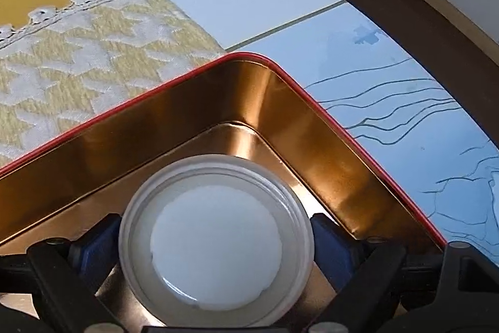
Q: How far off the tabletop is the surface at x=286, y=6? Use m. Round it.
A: Its height is 0.00 meters.
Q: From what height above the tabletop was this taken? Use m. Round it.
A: The camera is at 0.17 meters.
